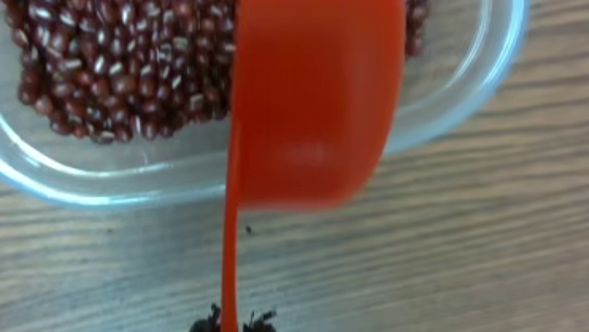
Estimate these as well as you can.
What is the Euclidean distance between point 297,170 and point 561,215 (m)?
0.194
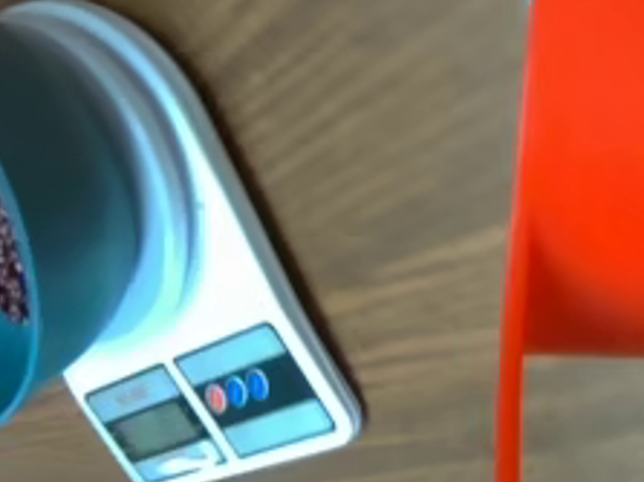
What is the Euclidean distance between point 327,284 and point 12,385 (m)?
0.134
